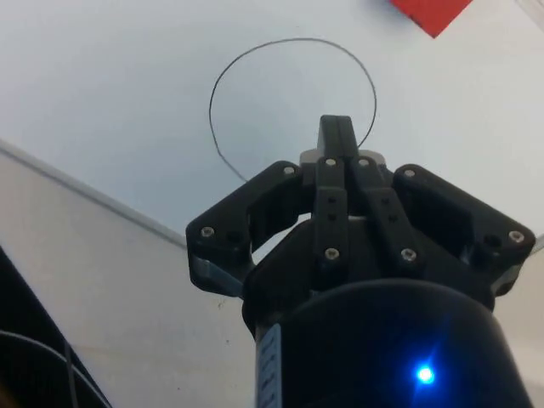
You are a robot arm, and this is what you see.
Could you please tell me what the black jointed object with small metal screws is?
It is a robotic gripper with its fingers close together.
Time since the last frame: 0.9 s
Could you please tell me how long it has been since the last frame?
0.9 s
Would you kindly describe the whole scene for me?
A black gripper with a glowing blue light reaches over a white surface that has a thin, rounded line on it. Part of a red, angular object shows at the top edge, and a cable is visible at the lower left.
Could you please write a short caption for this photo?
A black robotic gripper hovers over a white surface marked with a thin, dark circular outline.
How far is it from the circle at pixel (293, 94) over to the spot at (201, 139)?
9.5 centimetres
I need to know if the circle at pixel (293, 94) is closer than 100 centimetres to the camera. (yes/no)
Yes
